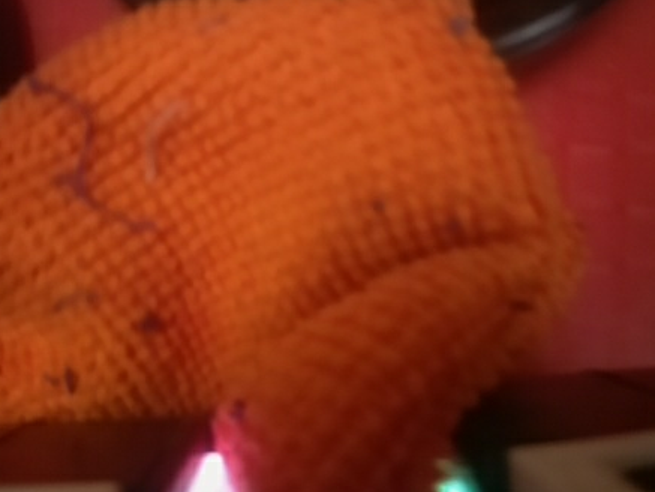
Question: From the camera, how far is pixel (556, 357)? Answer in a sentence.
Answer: The camera sees pixel (556, 357) at a depth of 7.0 centimeters.

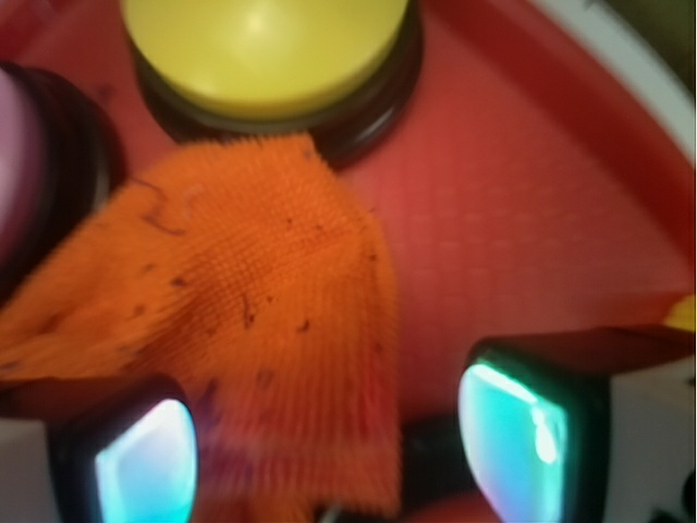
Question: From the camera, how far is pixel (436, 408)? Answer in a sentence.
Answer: The camera sees pixel (436, 408) at a depth of 10.4 centimeters.

